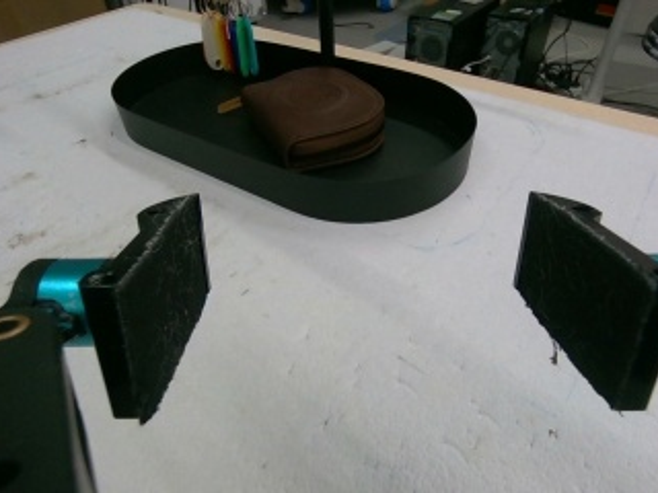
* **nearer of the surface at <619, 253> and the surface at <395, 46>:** The surface at <619, 253>
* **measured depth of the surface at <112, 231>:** 10.5 in
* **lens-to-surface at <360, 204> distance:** 10.0 in
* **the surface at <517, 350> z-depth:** 7.7 in
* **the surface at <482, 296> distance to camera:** 8.6 in
